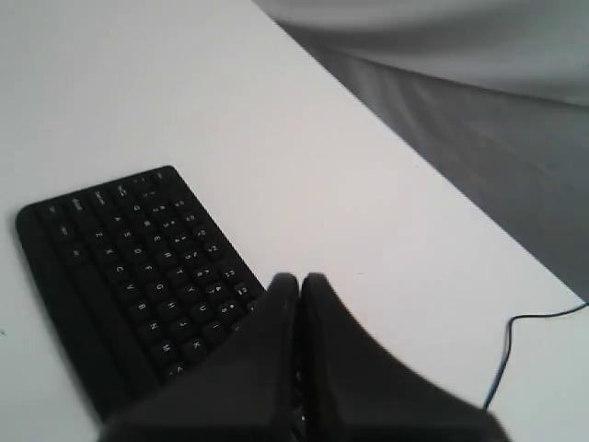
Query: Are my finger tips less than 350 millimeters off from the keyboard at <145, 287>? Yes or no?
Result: yes
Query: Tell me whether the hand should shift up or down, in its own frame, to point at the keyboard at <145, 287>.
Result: down
